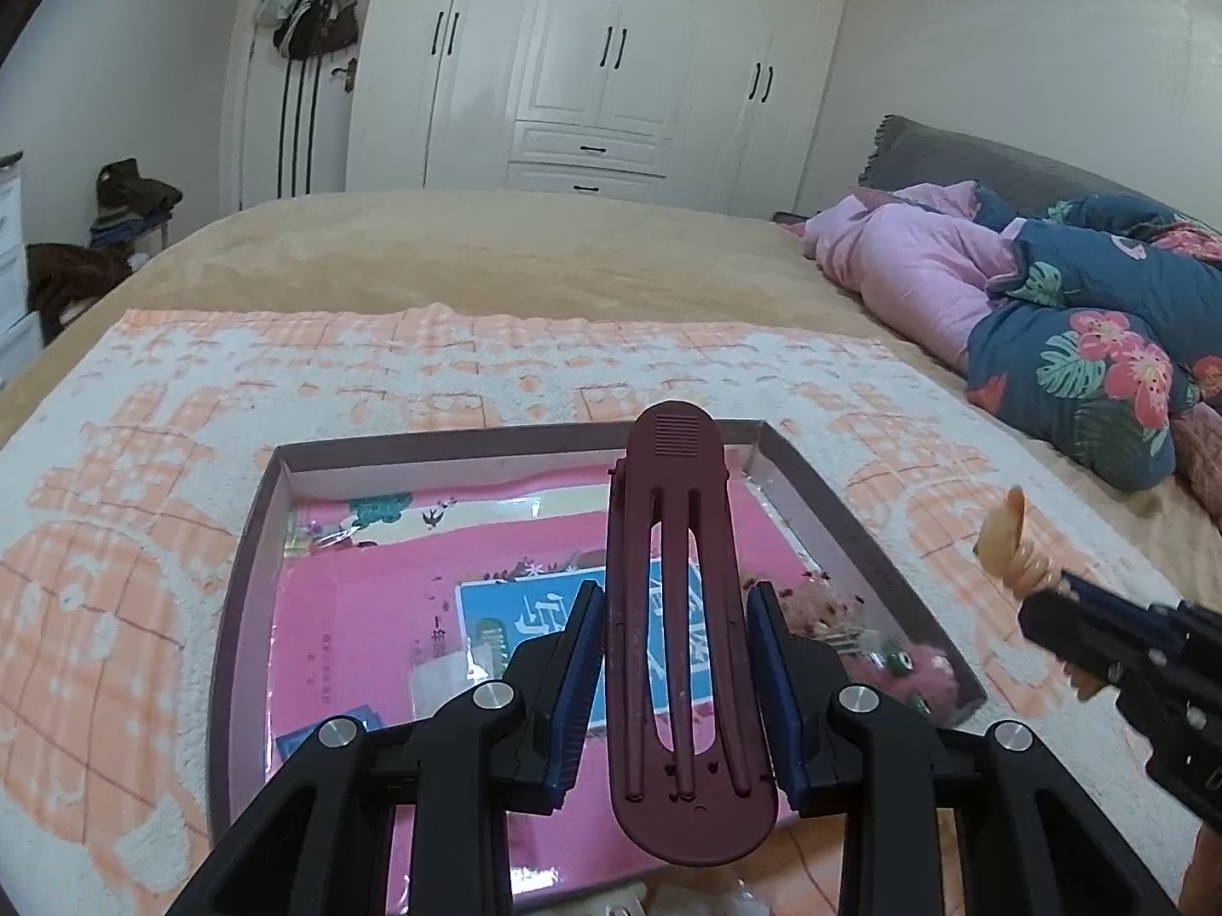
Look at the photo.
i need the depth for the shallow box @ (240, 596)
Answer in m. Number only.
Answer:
0.157
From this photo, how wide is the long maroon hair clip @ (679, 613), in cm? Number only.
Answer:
3.0
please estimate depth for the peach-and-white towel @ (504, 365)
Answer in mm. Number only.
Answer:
402
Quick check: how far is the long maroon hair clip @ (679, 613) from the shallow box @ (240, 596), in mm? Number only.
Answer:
187
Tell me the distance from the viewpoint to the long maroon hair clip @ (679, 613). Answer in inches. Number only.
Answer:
4.3
